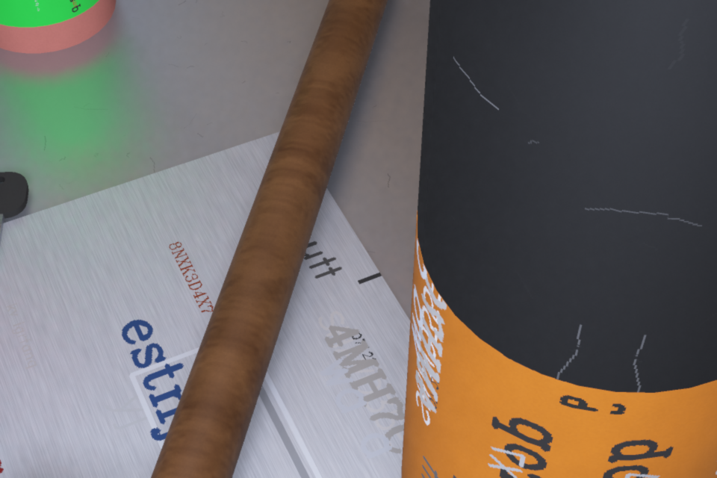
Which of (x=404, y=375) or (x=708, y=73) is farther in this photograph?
(x=404, y=375)

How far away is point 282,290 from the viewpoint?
1.446ft

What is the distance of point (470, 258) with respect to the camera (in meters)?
0.248

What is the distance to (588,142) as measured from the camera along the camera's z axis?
204mm

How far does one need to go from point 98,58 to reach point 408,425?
0.928 feet

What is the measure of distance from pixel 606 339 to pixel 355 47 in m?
0.299

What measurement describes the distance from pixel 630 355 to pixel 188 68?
1.123ft

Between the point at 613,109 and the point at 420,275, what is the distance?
0.305 feet

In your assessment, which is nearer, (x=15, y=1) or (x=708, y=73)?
(x=708, y=73)

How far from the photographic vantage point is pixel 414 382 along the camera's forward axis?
31.1cm

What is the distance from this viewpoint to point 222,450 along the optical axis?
397mm

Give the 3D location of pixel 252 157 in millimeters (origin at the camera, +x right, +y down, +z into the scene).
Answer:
(-43, -33, 510)

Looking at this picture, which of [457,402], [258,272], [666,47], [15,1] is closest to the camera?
[666,47]

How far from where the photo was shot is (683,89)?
7.59 inches

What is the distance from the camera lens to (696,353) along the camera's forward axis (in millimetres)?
244

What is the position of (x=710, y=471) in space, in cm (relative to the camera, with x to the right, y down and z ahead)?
(8.3, 5.5, 29.5)

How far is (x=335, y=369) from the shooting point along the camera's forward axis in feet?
1.453

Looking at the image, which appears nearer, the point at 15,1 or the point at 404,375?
the point at 404,375

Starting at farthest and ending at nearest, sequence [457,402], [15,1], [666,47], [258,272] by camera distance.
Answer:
[15,1]
[258,272]
[457,402]
[666,47]

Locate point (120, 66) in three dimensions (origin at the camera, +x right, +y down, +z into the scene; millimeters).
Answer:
(-104, -76, 546)

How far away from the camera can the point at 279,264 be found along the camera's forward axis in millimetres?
444

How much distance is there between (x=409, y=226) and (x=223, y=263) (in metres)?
0.074

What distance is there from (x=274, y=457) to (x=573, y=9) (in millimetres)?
258
